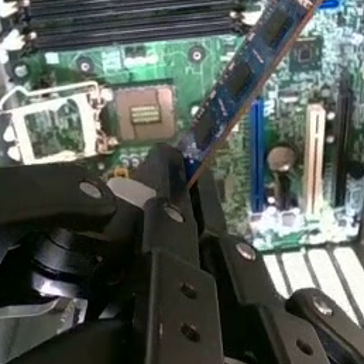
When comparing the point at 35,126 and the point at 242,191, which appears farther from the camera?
the point at 242,191

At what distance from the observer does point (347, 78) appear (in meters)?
0.383

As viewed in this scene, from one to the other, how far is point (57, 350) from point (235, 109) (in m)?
0.086

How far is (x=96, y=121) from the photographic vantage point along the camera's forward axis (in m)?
0.385

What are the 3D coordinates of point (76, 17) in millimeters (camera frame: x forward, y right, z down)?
(351, -67, -103)

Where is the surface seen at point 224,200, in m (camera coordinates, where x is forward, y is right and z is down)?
(0.428, 0.032, 0.015)

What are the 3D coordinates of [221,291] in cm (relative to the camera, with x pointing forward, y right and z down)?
(11.0, 0.8, 2.2)

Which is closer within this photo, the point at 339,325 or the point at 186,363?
the point at 186,363

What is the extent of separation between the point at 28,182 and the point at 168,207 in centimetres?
3.6

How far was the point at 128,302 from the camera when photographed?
0.308 ft

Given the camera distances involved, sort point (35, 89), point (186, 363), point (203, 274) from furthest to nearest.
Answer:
point (35, 89)
point (203, 274)
point (186, 363)

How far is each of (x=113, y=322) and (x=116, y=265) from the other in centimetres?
2.5

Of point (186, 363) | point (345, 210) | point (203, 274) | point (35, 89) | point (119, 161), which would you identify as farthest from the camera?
point (345, 210)

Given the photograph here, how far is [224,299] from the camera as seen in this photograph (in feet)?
0.354

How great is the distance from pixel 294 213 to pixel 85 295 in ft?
1.123

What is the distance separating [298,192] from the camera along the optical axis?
42.6 centimetres

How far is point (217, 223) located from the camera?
0.131 m

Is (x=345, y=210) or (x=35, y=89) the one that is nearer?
(x=35, y=89)

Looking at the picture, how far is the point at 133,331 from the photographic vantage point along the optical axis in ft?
0.274

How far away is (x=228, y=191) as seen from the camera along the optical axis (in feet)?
1.389

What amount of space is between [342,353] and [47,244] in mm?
59

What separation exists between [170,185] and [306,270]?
1.042 ft

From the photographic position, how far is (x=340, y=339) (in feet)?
0.353
